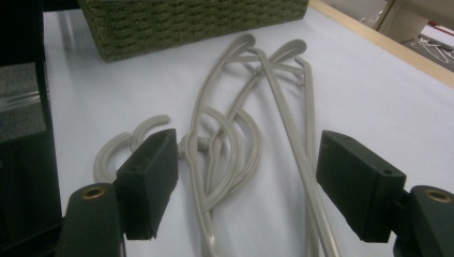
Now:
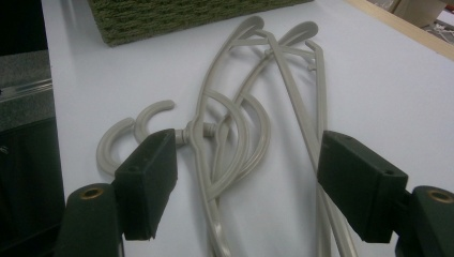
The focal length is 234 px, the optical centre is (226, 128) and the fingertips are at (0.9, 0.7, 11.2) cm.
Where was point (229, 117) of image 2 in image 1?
[222, 131]
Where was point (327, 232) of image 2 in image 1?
[315, 241]
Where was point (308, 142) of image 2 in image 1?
[297, 155]
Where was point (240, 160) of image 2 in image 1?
[233, 172]
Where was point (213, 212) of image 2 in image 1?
[207, 224]
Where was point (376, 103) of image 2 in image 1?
[360, 116]
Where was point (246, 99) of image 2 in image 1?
[239, 113]
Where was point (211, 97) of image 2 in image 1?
[205, 113]
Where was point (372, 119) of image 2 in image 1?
[357, 132]
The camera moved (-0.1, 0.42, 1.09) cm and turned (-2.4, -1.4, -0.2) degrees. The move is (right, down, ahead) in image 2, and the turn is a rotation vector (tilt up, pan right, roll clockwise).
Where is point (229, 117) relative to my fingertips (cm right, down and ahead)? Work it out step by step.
In image 1: (222, 131)
Lens distortion: small
Corrected for the turn = (222, 131) rotated by (2.4, 1.4, 0.2) degrees = (228, 121)
Disparity in y = 121 - 117 = 4 px, too small to triangulate
Depth ~ 24.3 cm
Right of the camera = (x - centre x) * depth / focal length = (229 - 226) * 24.3 / 234 = 0.3 cm
Down from the camera = (y - centre y) * depth / focal length = (117 - 128) * 24.3 / 234 = -1.1 cm
Offset = (right, down, depth) - fingertips = (0.3, -1.1, 24.3) - (0.9, 0.7, 11.2) = (-0.6, -1.8, 13.1) cm
Would closing now pinch that exact spot? no
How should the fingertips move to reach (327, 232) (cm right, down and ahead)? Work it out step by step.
In image 1: (315, 241)
Lens distortion: small
Corrected for the turn = (315, 241) rotated by (2.4, 1.4, 0.2) degrees = (319, 230)
Disparity in x = 319 - 327 = -8 px, too small to triangulate
Depth ~ 17.6 cm
Right of the camera = (x - centre x) * depth / focal length = (327 - 226) * 17.6 / 234 = 7.6 cm
Down from the camera = (y - centre y) * depth / focal length = (232 - 128) * 17.6 / 234 = 7.8 cm
Offset = (right, down, depth) - fingertips = (7.6, 7.8, 17.6) - (0.9, 0.7, 11.2) = (6.7, 7.1, 6.4) cm
Would closing now pinch that exact spot? no
